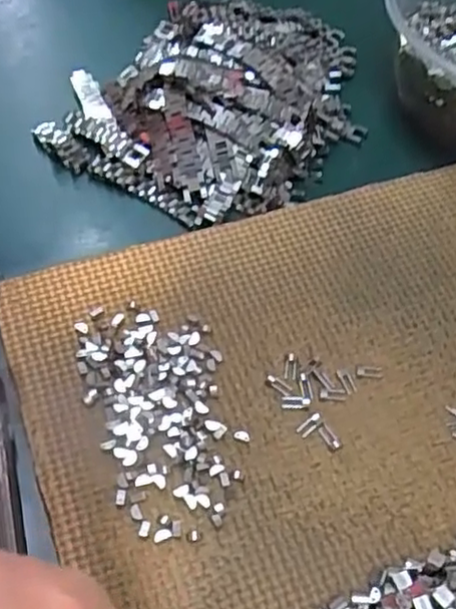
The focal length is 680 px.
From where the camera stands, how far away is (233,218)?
0.359m

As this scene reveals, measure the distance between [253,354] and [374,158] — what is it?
0.165 metres

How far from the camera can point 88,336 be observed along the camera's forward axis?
1.003ft

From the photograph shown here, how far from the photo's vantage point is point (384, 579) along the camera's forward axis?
253mm

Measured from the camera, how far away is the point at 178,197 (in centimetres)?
36.6

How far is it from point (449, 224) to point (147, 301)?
0.538ft

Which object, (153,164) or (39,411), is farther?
(153,164)

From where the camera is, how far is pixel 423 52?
1.220 feet

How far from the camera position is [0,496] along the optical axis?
0.259 metres

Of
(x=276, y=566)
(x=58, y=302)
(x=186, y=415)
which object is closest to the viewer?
(x=276, y=566)

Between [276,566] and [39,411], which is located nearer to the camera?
[276,566]

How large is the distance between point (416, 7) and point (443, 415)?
0.256 meters

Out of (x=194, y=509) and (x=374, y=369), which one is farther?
(x=374, y=369)

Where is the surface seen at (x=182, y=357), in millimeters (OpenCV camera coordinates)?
(-20, 24, 303)

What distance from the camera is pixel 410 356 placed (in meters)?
0.313

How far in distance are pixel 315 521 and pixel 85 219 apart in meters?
0.197

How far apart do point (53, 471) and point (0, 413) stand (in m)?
0.033

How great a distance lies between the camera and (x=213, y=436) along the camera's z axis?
28.3 cm

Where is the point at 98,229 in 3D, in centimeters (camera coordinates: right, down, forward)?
(-6.8, -3.9, 36.2)

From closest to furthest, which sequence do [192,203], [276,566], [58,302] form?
[276,566] → [58,302] → [192,203]

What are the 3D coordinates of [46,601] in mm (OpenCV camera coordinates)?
(-48, 78, 174)

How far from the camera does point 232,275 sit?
334mm

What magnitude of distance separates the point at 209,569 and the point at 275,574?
25mm
